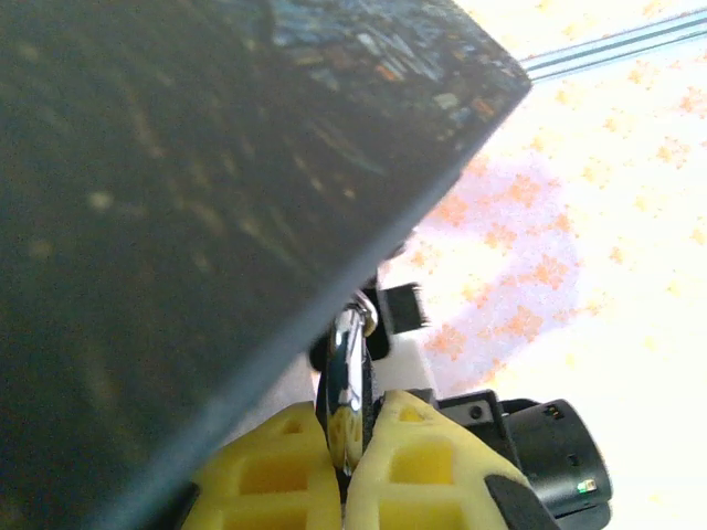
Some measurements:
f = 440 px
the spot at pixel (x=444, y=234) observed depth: 72.9cm.
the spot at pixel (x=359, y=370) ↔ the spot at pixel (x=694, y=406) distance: 78.5cm.
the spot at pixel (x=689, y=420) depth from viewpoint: 63.9cm.
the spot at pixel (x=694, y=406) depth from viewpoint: 64.0cm.
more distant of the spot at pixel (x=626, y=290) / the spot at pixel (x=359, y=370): The spot at pixel (x=626, y=290).
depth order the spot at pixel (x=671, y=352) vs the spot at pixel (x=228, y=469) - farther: The spot at pixel (x=671, y=352).
